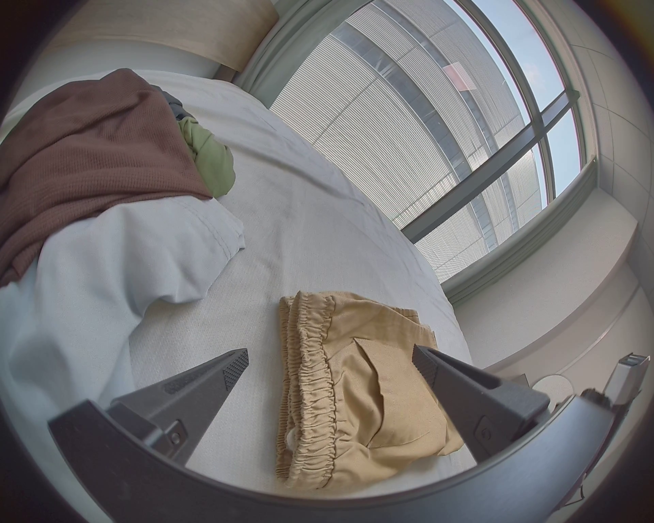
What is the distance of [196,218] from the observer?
11.8cm

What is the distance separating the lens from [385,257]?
506 millimetres

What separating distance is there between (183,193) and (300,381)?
0.175m

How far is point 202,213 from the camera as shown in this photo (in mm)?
127

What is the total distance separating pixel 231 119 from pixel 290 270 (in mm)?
445

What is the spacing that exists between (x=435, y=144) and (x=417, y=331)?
4.165 feet

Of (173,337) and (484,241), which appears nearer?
(173,337)

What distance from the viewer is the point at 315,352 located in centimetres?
12.8

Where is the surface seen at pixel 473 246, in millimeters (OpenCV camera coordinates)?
(1375, -152, 1361)

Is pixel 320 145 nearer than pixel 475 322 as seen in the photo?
Yes

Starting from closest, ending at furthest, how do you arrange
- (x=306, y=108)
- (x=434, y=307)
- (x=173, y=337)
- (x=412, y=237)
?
1. (x=173, y=337)
2. (x=434, y=307)
3. (x=306, y=108)
4. (x=412, y=237)

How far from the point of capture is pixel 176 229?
97mm

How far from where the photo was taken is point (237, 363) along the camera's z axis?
78 millimetres

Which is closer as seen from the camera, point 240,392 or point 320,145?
point 240,392

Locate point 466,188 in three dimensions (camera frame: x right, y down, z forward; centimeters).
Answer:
(105.3, -56.0, 105.8)

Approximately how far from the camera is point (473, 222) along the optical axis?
122.0 centimetres

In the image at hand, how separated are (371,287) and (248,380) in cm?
26.7

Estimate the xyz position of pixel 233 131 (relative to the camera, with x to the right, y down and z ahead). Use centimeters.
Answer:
(-20.5, -28.9, 30.4)

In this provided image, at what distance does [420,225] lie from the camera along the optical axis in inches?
50.84

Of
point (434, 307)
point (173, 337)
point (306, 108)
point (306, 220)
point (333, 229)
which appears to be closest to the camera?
point (173, 337)

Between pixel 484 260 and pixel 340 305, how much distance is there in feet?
6.210

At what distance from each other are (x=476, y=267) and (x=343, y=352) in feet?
6.138

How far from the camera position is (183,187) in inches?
4.68
